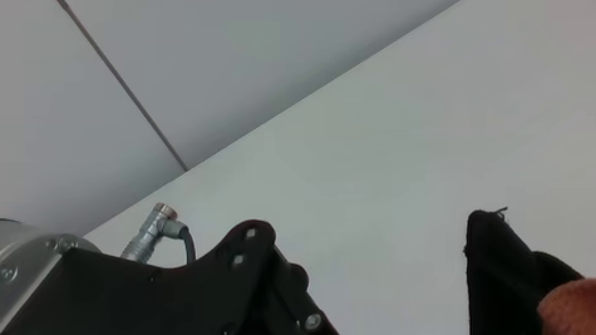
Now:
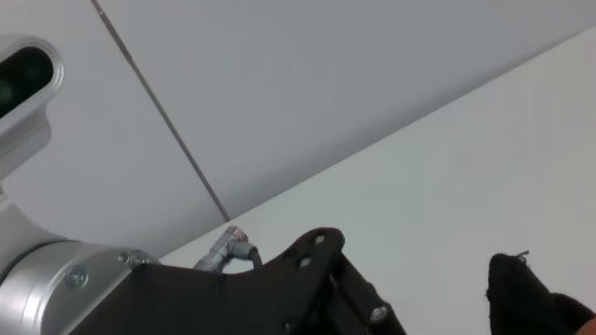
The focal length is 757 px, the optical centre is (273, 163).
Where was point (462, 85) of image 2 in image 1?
[418, 15]
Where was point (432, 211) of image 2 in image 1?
[391, 148]
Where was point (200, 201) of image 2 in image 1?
[154, 150]
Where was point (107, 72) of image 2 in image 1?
[43, 21]
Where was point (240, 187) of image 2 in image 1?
[195, 134]
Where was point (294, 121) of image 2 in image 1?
[246, 62]
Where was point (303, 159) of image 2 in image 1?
[258, 101]
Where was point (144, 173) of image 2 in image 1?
[93, 126]
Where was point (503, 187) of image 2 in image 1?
[462, 120]
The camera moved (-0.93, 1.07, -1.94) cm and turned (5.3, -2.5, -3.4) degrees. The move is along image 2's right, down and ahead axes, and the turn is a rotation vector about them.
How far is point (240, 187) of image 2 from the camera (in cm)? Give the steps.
Match in image 1: (195, 134)
Lens distortion: small
Without the rotation = (195, 134) rotated by (-5.3, 2.5, 3.4) degrees = (228, 200)
Parallax in y = 200 − 187 = 13 px
Pixels from centre = 200 − 163 = 37 px
Depth = (focal length × move down − pixels from centre × move ahead) ÷ parallax = (757 × 1.07 − 37 × (-1.94)) ÷ 13 = (809.99 − (-71.78)) ÷ 13 = 881.77 ÷ 13 = 67.8 cm
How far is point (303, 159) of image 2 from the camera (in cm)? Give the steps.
Match in image 1: (258, 101)
Lens distortion: small
Without the rotation = (258, 101) rotated by (-5.3, 2.5, 3.4) degrees = (293, 171)
Parallax in y = 171 − 159 = 12 px
Pixels from centre = 171 − 163 = 8 px
Depth = (focal length × move down − pixels from centre × move ahead) ÷ parallax = (757 × 1.07 − 8 × (-1.94)) ÷ 12 = (809.99 − (-15.52)) ÷ 12 = 825.51 ÷ 12 = 68.8 cm
